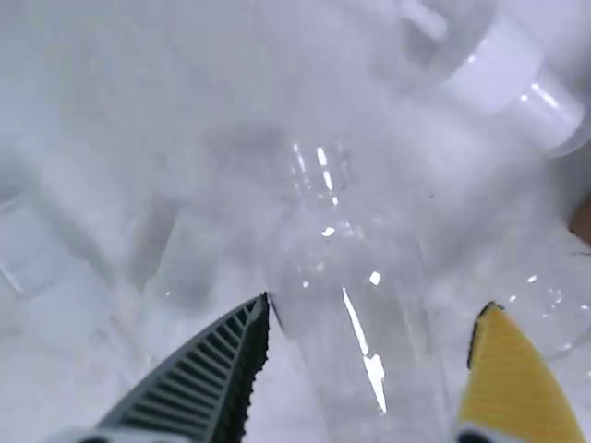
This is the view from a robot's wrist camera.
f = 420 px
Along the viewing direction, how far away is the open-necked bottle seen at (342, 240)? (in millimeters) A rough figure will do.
127 mm
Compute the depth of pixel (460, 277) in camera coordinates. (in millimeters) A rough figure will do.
143 mm
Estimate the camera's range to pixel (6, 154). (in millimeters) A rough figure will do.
122 mm
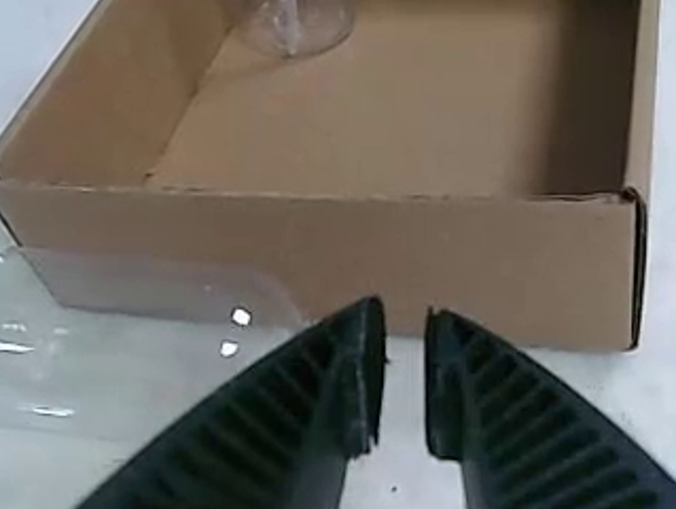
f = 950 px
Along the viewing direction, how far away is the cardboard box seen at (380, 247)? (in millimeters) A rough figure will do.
232 mm
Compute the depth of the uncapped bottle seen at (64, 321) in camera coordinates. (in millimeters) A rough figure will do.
271 mm
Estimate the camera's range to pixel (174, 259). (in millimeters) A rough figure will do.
257 mm
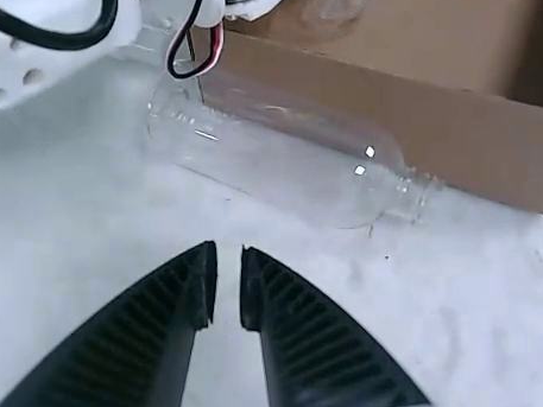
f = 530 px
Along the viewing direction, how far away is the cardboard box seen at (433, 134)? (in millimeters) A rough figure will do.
196 mm
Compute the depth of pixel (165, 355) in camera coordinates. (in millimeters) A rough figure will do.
102 mm
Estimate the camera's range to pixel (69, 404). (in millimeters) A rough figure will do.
84 mm
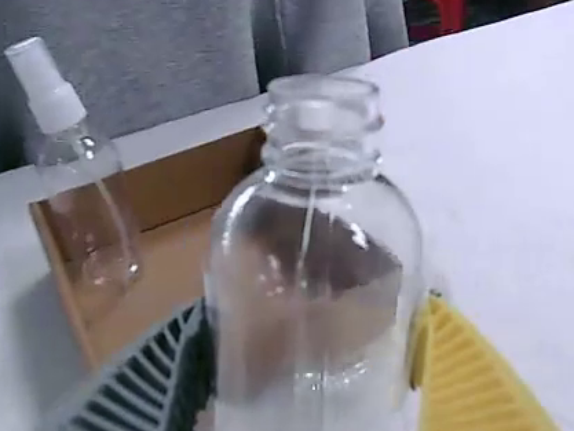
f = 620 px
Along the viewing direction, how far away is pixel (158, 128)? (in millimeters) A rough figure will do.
585 mm
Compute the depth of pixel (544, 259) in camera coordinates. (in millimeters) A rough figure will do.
412 mm
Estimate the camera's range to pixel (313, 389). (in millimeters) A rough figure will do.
119 mm
